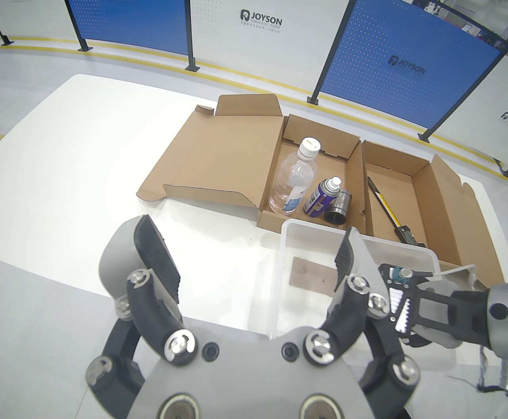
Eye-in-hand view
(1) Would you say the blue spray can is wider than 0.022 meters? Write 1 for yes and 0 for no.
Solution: 1
